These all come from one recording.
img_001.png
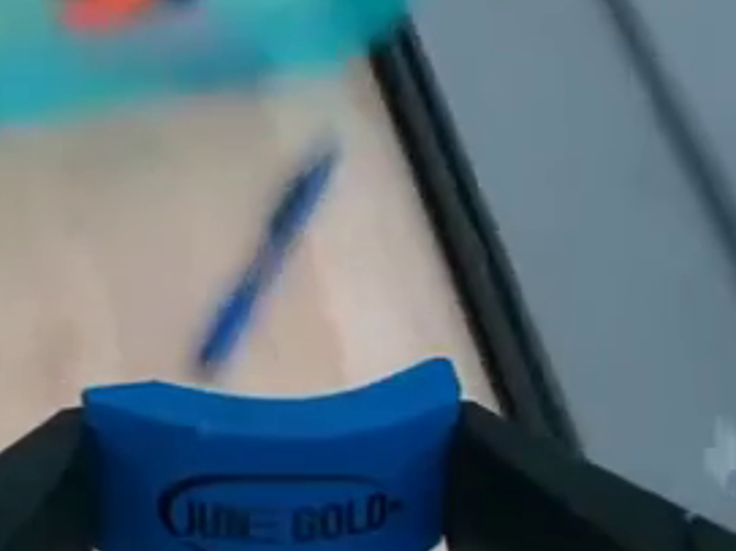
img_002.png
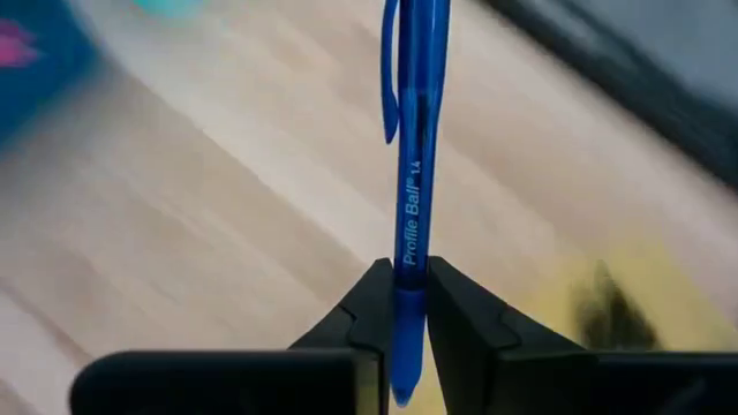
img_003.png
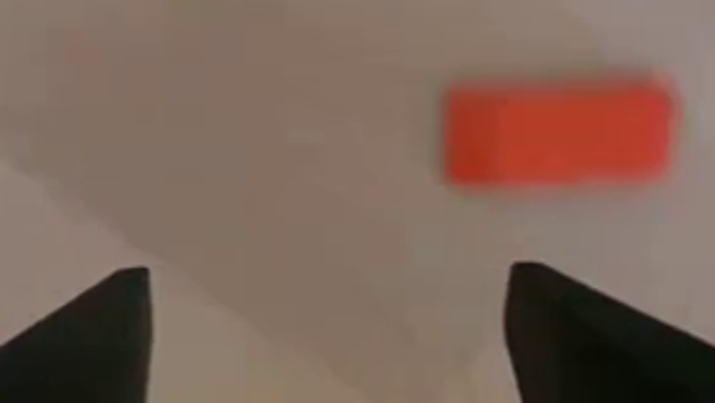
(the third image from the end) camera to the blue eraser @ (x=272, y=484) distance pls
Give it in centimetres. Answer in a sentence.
The blue eraser @ (x=272, y=484) sits about 9.3 cm away.
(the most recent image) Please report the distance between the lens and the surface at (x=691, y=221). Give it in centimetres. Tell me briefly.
Looks like 19.3 cm.
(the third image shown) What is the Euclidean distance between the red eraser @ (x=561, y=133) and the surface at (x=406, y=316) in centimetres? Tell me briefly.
Approximately 5.4 cm.
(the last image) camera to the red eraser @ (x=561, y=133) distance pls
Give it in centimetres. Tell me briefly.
Approximately 17.9 cm.
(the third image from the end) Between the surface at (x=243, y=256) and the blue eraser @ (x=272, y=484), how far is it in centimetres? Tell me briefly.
Roughly 30.4 cm.
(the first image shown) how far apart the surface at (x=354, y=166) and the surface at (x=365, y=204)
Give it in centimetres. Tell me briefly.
Just about 2.1 cm.
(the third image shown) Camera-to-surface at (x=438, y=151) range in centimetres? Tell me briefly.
18.0 cm or so.
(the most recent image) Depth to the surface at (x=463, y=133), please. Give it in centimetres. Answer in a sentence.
The surface at (x=463, y=133) sits about 17.9 cm away.
